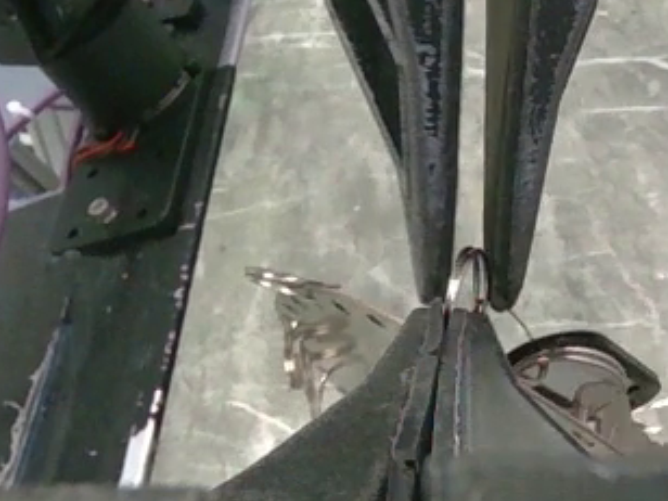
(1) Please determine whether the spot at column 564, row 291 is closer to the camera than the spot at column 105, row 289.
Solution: yes
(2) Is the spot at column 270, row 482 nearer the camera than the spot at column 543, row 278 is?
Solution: yes
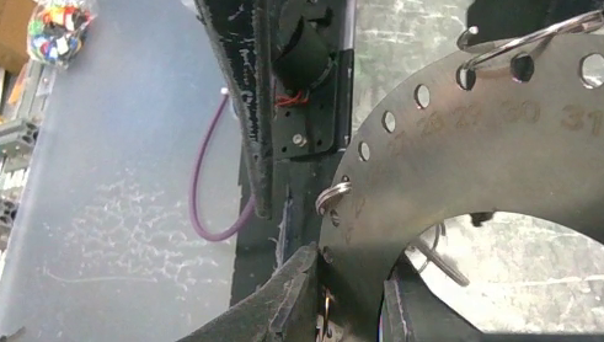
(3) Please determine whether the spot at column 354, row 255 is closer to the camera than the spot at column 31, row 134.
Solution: yes
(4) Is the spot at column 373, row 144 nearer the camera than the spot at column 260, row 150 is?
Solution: yes
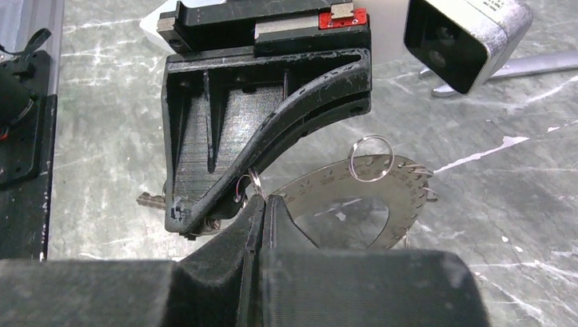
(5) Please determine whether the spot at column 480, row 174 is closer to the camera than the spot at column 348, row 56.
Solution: no
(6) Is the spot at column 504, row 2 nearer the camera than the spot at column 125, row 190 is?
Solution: yes
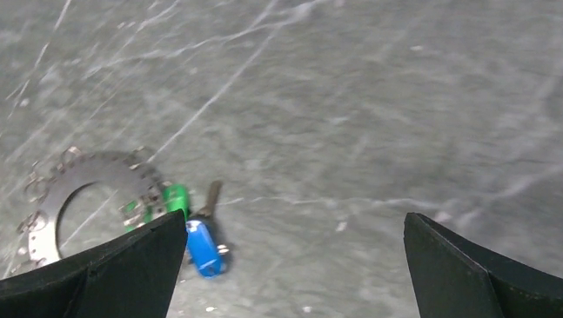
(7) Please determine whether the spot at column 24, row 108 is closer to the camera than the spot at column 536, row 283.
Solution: no
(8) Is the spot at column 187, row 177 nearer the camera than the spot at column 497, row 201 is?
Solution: no
